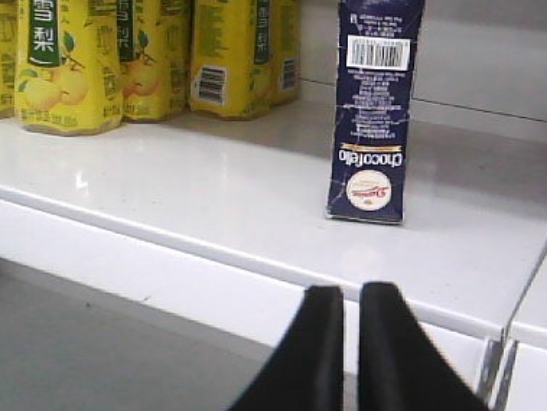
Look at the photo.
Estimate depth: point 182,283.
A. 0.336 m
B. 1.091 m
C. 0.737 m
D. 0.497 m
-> A.
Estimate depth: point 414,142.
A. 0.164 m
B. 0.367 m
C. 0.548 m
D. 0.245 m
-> C.
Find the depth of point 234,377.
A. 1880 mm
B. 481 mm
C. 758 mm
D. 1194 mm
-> C.
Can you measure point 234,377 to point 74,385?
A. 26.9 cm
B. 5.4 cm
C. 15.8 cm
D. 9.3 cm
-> C.
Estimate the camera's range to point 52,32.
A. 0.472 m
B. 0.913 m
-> A.
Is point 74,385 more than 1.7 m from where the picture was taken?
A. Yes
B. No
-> B.
